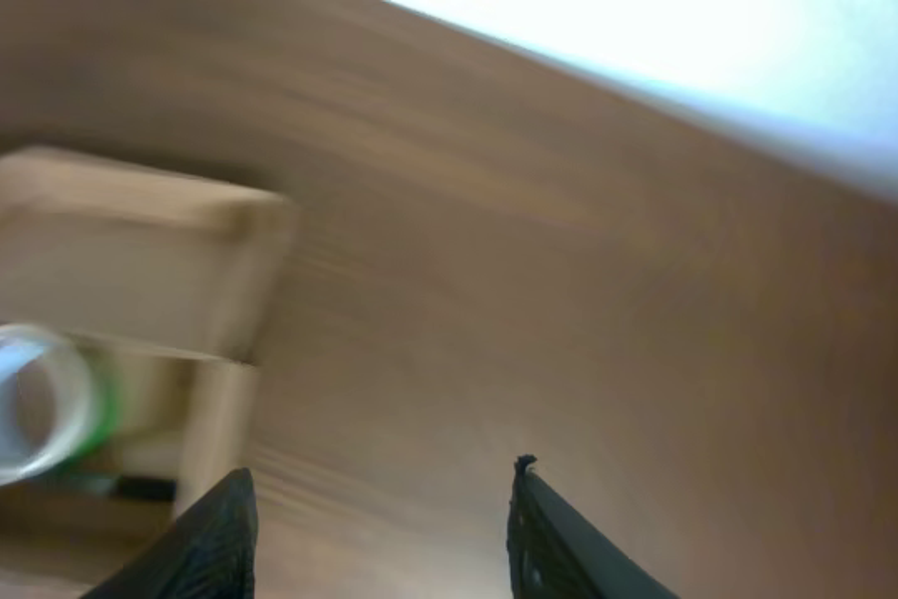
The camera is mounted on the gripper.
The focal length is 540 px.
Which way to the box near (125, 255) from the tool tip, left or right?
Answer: left
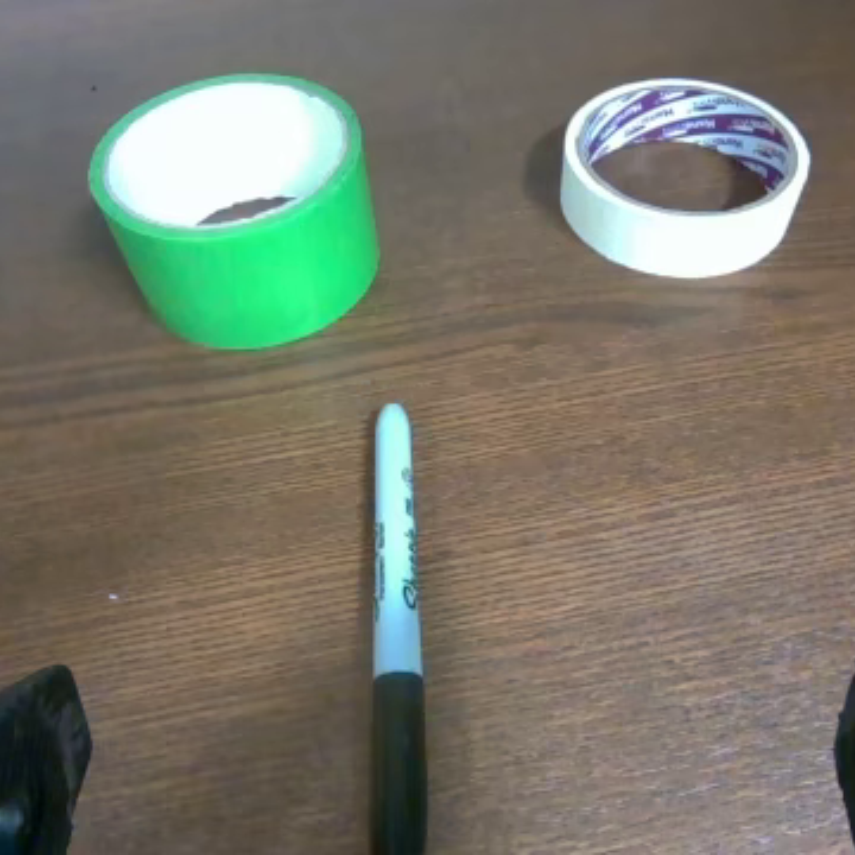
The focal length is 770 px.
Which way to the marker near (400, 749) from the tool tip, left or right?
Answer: left
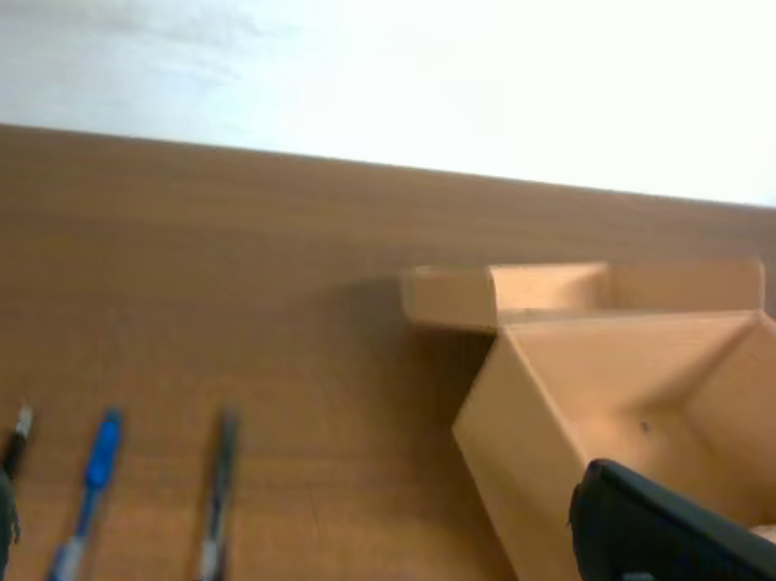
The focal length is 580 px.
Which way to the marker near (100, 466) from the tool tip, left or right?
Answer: left
